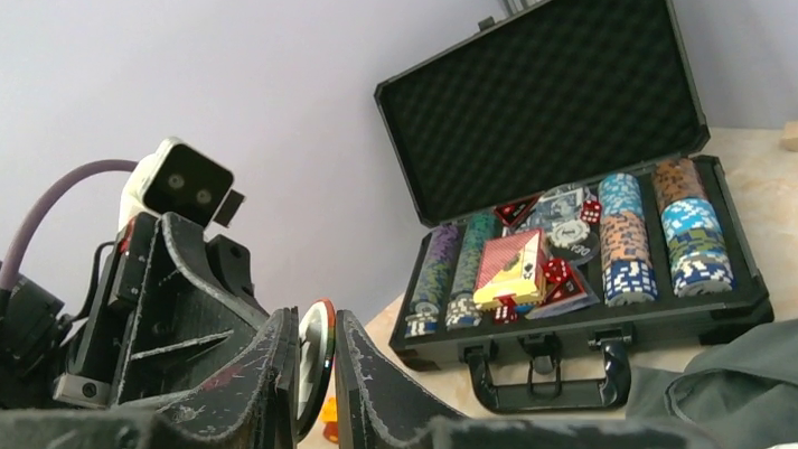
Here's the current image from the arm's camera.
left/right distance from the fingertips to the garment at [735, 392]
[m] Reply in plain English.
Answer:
I need to move sideways to line up with the garment at [735, 392], and the move is 0.282 m right.
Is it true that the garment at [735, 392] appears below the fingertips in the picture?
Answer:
Yes.
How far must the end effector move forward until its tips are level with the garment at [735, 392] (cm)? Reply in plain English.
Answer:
The forward offset of the garment at [735, 392] from the gripper's fingertips along the approach axis is 5.7 cm.
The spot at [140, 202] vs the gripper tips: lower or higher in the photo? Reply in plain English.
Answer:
In the photo, the spot at [140, 202] appears higher than the gripper tips.
